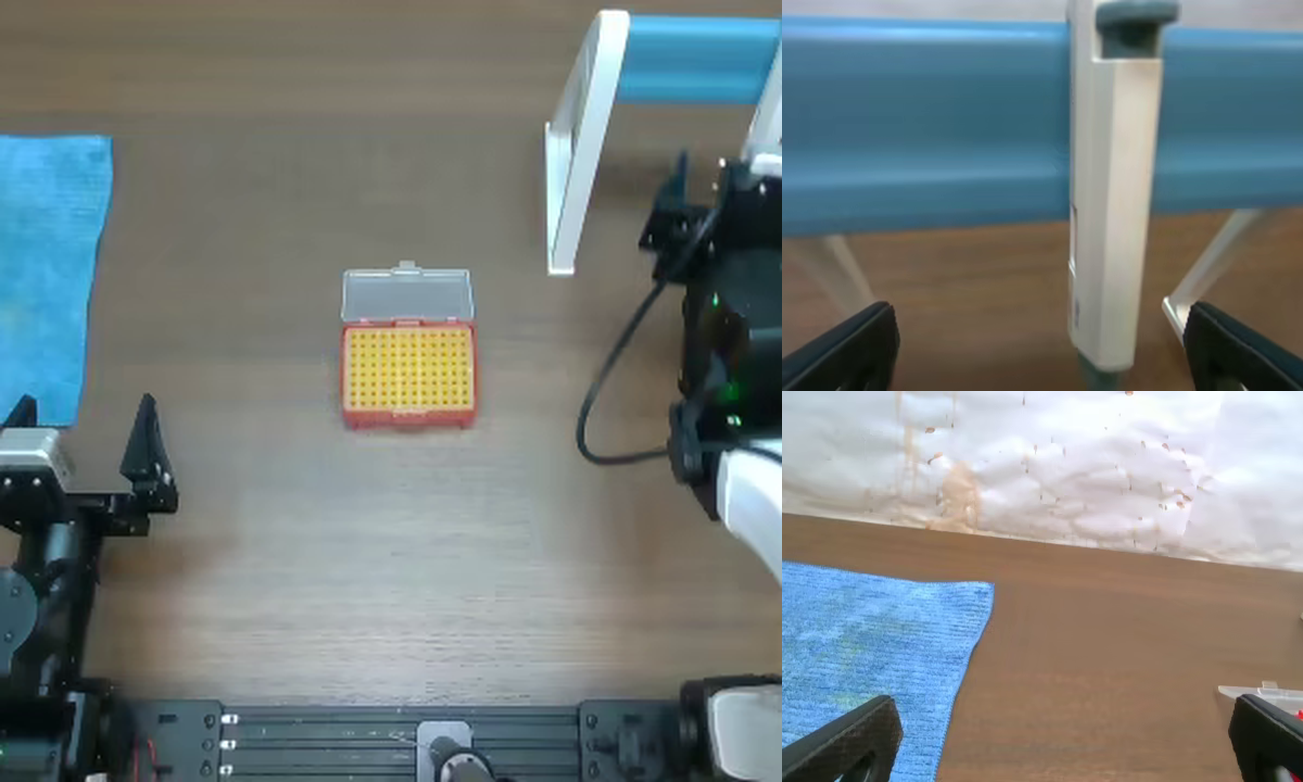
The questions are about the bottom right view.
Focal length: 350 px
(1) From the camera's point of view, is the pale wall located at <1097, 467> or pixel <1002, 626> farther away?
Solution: The pale wall located at <1097, 467>.
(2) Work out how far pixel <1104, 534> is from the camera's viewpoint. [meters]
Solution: 0.610 meters.
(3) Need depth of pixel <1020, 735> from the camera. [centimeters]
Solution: 28.2 centimeters.
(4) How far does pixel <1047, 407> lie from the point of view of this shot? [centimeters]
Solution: 52.2 centimeters.
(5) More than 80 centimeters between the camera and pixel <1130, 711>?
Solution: No.
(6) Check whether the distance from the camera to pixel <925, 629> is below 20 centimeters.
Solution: No.
